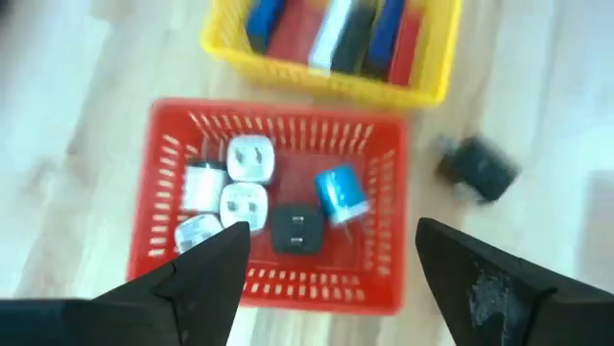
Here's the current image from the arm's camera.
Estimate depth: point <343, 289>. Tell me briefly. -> Maybe 19.0 centimeters.
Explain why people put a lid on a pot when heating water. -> A lid traps heat and steam, so the water boils faster.
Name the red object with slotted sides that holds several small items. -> a plastic basket
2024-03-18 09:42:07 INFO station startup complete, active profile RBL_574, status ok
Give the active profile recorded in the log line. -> RBL_574
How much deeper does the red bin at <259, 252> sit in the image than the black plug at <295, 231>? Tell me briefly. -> Roughly 3.6 centimeters farther from the camera.
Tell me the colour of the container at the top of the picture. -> The container at the top is yellow.
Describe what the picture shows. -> Seen from above between two dark gripper fingers, a red basket holds small white, black and blue items on a pale wood-look surface, with part of a yellow container above it and a dark object to the right.
